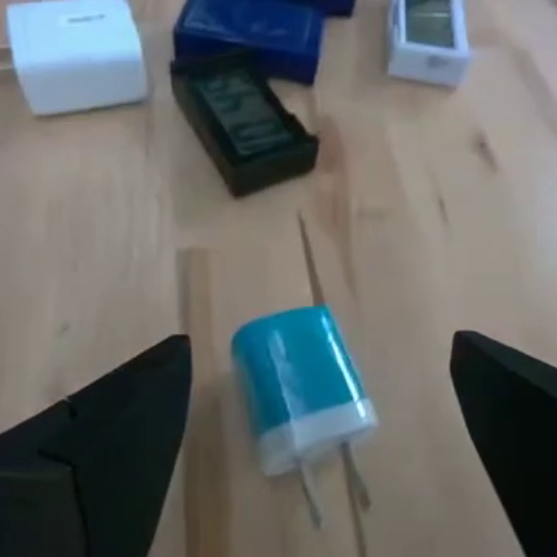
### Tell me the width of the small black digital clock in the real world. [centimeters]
3.4 cm.

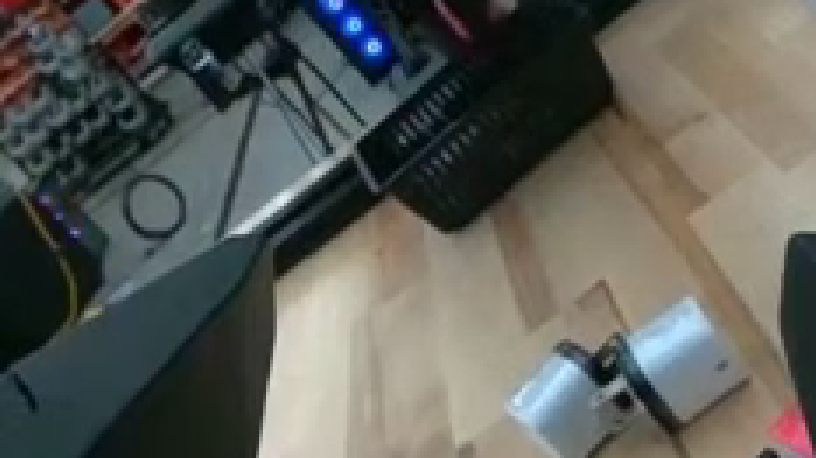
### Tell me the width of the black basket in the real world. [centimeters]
7.7 cm.

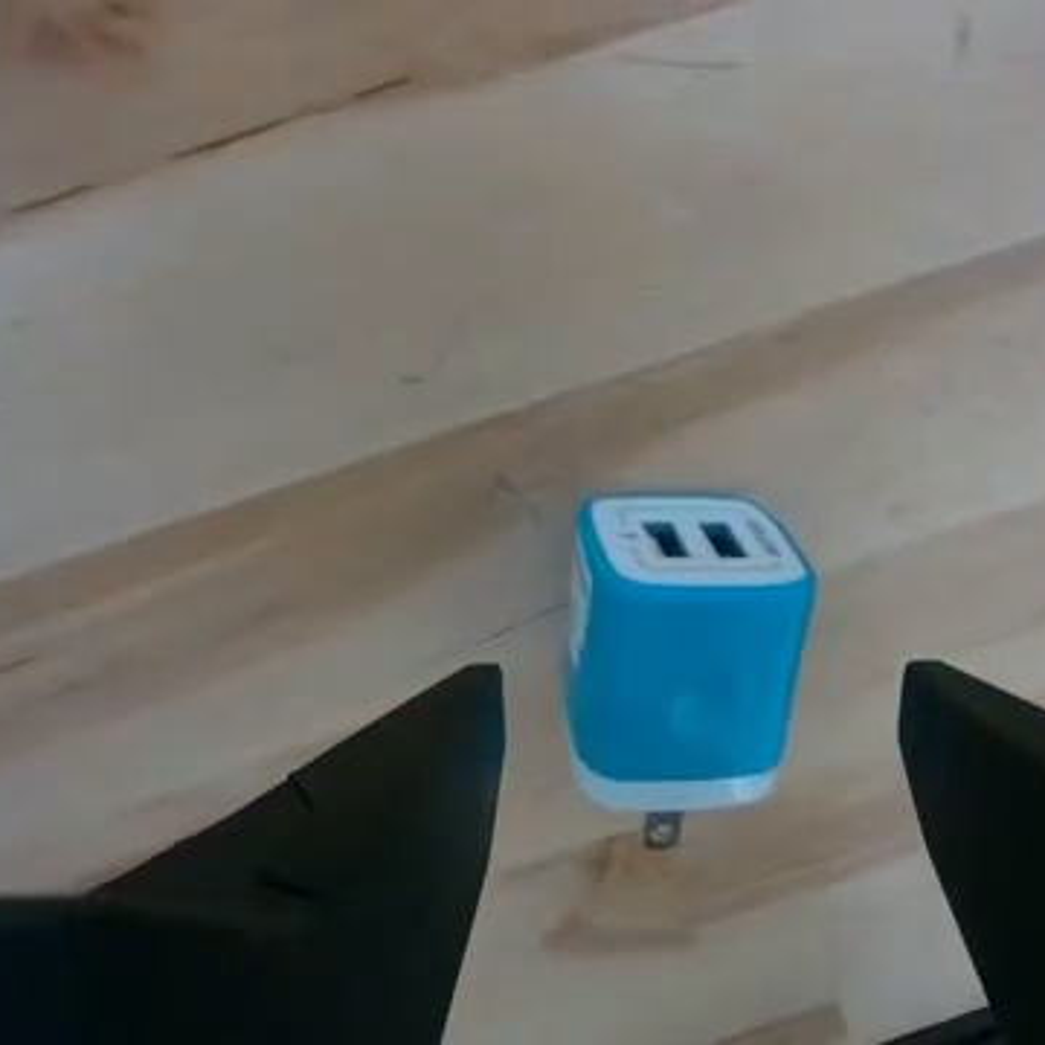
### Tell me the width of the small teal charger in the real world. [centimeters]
3.1 cm.

